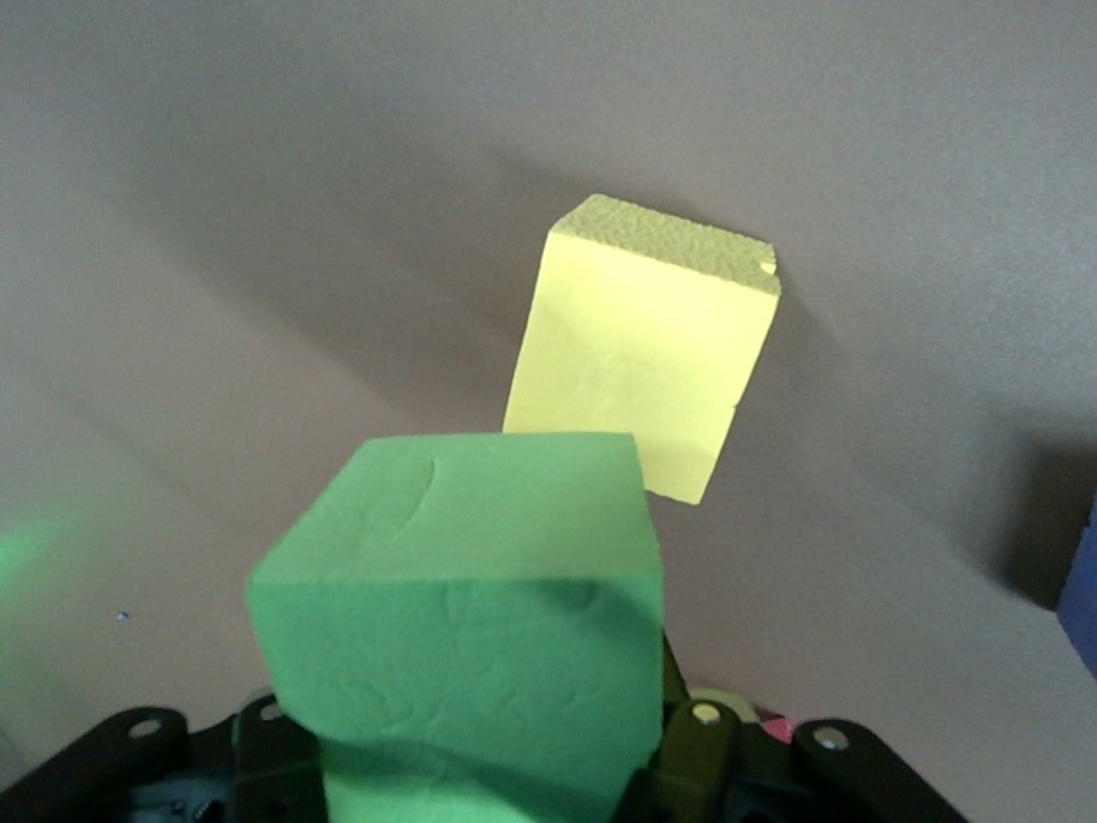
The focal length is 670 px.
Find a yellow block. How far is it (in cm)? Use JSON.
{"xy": [653, 309], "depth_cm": 16.3}
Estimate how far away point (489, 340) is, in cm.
24.4
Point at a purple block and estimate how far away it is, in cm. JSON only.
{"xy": [1072, 599], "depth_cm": 22.3}
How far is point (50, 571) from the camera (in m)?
0.372
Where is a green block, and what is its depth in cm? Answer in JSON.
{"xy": [458, 609], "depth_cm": 9.3}
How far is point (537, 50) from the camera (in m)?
0.199
